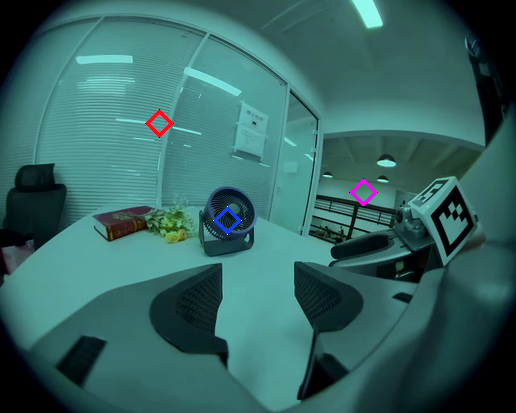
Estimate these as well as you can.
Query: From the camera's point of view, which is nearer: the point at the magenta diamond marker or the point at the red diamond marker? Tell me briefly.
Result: the point at the red diamond marker
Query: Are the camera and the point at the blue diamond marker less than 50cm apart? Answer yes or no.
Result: Yes
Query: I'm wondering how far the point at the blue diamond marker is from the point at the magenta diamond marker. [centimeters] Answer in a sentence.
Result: That's roughly 452.5cm.
